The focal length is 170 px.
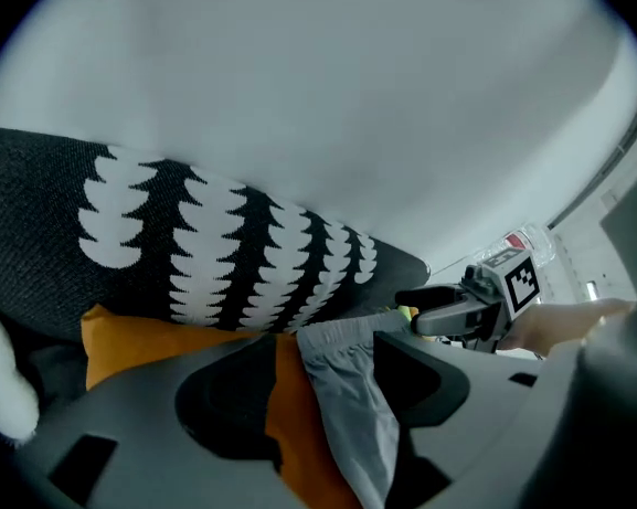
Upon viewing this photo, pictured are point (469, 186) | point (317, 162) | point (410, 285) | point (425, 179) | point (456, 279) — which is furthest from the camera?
point (456, 279)

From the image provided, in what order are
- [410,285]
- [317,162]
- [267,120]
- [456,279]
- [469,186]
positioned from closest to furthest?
[267,120] < [317,162] < [469,186] < [410,285] < [456,279]

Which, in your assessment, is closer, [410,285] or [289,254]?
[289,254]

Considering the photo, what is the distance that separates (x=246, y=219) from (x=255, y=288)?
2.56 inches

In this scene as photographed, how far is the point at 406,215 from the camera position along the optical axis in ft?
0.826

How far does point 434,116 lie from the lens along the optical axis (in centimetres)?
11.0

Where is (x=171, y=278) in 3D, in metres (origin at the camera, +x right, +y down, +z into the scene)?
(-0.111, 0.019, 0.103)

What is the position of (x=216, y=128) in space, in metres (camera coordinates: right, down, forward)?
(-0.072, -0.088, 0.091)

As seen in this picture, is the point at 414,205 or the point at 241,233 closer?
the point at 241,233

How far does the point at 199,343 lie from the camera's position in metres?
0.107

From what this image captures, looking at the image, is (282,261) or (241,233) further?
(282,261)

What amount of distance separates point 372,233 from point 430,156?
0.146m

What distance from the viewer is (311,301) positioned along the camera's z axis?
205 mm

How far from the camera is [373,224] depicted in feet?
0.819

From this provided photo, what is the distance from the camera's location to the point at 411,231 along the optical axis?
1.000ft

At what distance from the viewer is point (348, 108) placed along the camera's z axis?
0.101m

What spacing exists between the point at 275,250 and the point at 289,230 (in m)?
0.022

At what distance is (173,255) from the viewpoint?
97 millimetres

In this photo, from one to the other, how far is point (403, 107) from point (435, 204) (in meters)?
0.194

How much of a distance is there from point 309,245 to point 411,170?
0.486ft

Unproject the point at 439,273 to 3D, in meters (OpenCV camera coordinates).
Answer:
(0.691, 0.109, 0.818)

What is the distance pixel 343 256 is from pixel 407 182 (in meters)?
0.125

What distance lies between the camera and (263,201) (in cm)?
13.3
